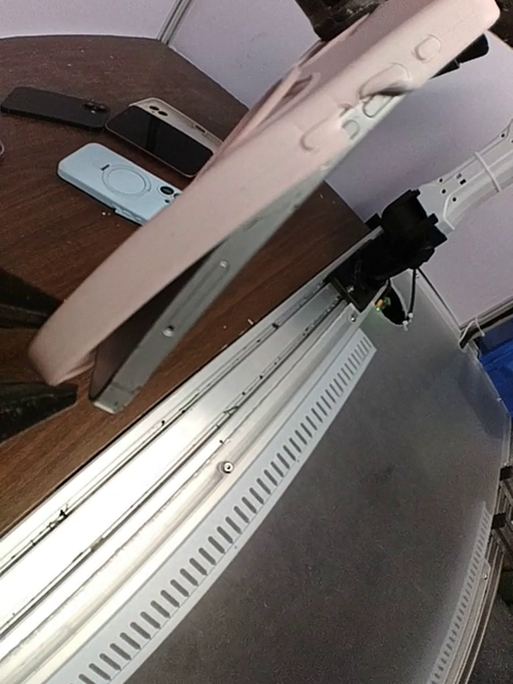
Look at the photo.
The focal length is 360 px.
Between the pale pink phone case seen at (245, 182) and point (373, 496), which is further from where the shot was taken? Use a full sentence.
Seen from the camera, of point (373, 496) and the pale pink phone case seen at (245, 182) the further one is point (373, 496).

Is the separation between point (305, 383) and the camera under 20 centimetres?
no

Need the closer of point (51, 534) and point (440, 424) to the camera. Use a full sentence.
Out of point (51, 534) and point (440, 424), closest to the camera is point (51, 534).

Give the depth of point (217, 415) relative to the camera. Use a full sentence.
Point (217, 415) has a depth from the camera of 30.0 centimetres.

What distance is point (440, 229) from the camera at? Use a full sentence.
The range from the camera to point (440, 229) is 40.2 centimetres.

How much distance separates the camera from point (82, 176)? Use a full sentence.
The range from the camera to point (82, 176) is 32.3 centimetres.

